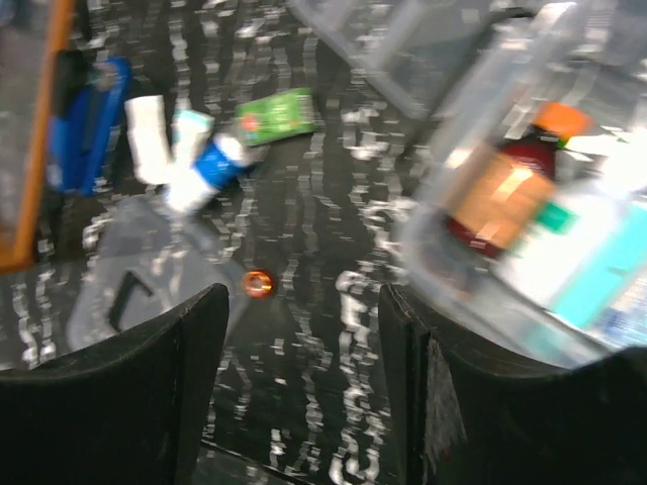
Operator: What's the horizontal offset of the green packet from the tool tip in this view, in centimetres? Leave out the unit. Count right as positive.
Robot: -2.3
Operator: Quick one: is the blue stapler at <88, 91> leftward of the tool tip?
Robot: yep
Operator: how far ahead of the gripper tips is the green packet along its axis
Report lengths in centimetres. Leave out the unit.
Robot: 20.2
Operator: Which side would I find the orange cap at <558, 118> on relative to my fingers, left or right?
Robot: right
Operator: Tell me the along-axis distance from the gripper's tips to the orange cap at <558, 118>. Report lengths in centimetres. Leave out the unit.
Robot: 12.1
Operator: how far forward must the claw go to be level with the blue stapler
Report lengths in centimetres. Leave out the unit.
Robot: 28.4
